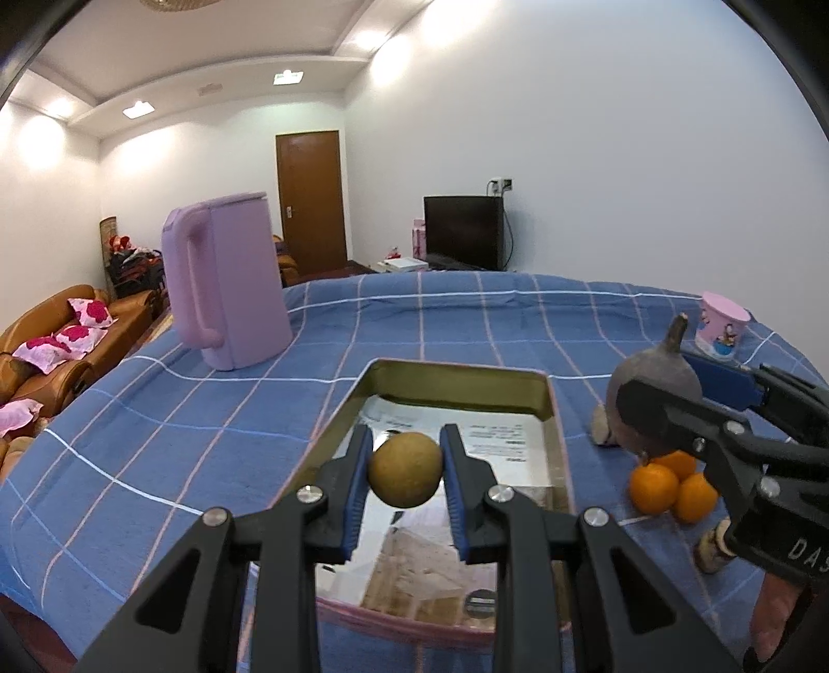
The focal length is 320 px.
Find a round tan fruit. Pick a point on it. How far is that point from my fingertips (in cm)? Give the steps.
Where the fingertips would meet: pixel (405, 436), depth ≈ 13.1 cm
Round tan fruit: pixel (405, 470), depth ≈ 9.4 cm
Forward = object depth - fingertip depth = 9.4 - 13.1 = -3.7 cm
Right of the fingertips ≈ 0.0 cm
Down from the fingertips ≈ 0.1 cm
Distance = sqrt(forward^2 + right^2 + down^2) = sqrt((-3.7)^2 + 0.0^2 + 0.1^2) = 3.7 cm
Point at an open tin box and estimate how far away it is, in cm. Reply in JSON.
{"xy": [461, 374], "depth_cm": 25.7}
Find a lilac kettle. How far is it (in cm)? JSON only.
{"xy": [228, 293], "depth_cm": 32.5}
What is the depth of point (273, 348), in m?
0.388
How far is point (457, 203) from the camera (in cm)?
174.0
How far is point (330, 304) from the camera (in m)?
0.464
